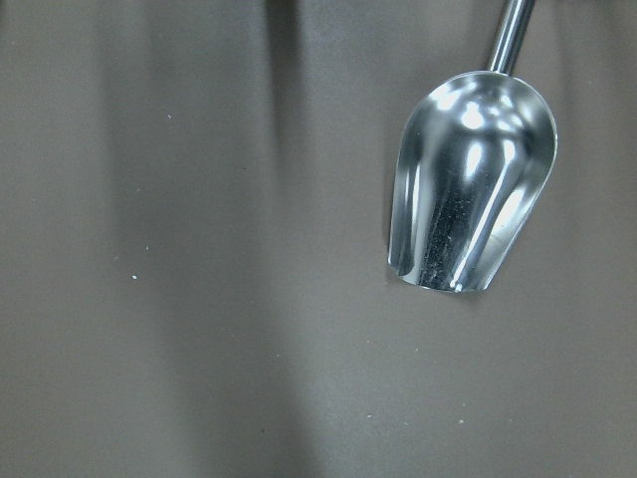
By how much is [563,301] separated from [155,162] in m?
0.310

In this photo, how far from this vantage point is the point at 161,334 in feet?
1.104

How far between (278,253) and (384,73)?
0.487 feet

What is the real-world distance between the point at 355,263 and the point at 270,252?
0.204 ft

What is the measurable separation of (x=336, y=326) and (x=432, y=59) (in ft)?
0.661

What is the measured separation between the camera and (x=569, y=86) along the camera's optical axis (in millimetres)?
323

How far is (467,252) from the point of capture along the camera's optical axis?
1.027ft

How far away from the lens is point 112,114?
32.8cm

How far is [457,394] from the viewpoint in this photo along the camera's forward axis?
336 millimetres

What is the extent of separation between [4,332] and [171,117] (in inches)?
7.91

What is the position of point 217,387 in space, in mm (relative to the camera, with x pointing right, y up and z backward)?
(-75, -110, -338)

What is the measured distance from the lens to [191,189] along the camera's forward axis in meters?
0.330

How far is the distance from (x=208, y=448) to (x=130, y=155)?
0.221m

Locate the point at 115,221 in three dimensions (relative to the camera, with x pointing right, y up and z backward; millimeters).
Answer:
(-147, 11, -332)

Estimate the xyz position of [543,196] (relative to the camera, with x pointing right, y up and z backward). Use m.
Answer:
(0.160, 0.029, -0.327)

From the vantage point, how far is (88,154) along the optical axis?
1.082 ft

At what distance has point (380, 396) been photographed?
33.7 centimetres

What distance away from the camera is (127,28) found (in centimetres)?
32.5
